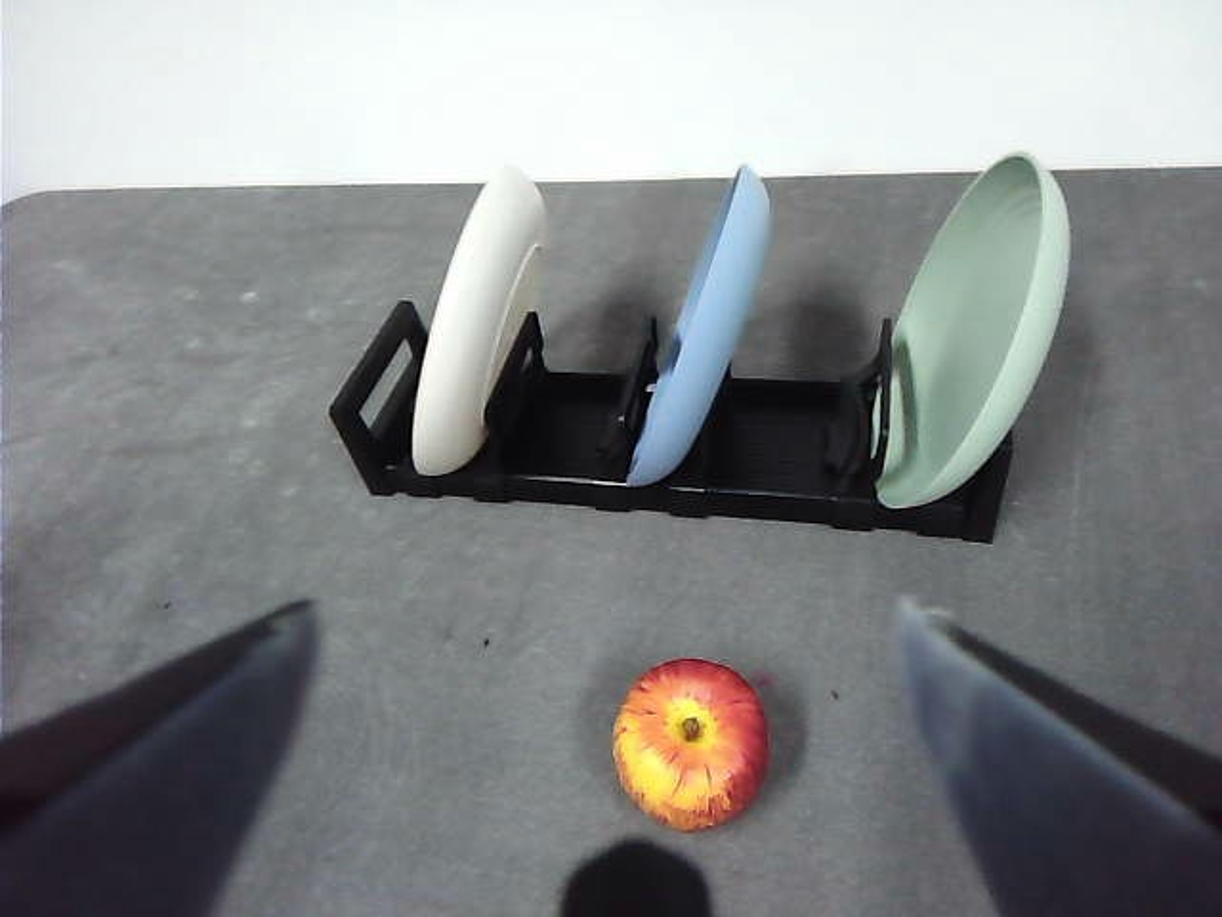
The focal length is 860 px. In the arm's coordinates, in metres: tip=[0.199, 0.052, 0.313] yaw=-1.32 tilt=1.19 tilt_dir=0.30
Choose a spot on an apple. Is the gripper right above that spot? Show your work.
Apple: at (692, 740)
Where the gripper would land: below the picture
Error right in the picture ~ 0.003 m
Error up in the picture ~ 0.110 m
Picture right, in the arm's axes = (cos(yaw), sin(yaw)) = (cos(-1.32), sin(-1.32)) = (0.248, -0.969)
Picture up, in the arm's axes = (-sin(yaw), cos(yaw)) = (0.969, 0.248)
Move = error right * picture right + error up * picture up = 0.003 * (0.248, -0.969) + 0.110 * (0.969, 0.248) = (0.107, 0.024) m
Target = tip + move = (0.199, 0.052) + (0.107, 0.024) = (0.306, 0.076) m
Length of the move = sqrt(0.107**2 + 0.024**2) = 0.110 m
Lined up (within 0.02 m)? 0.110 >= 0.02, so no
